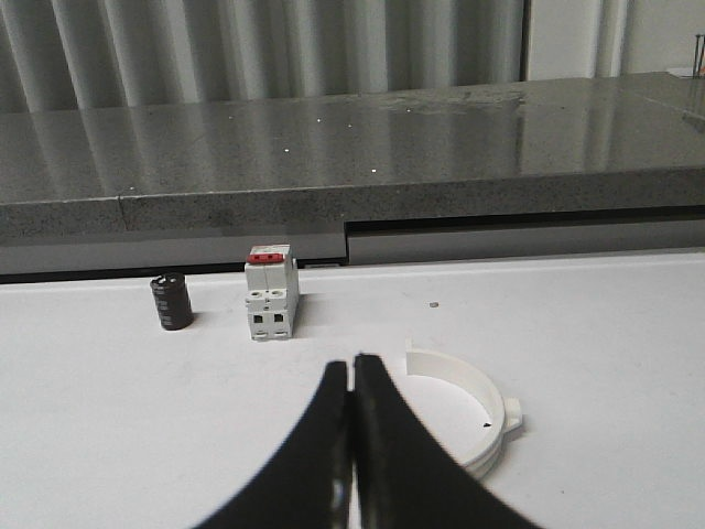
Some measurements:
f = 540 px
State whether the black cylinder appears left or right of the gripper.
left
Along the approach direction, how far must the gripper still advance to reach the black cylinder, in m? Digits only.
0.347
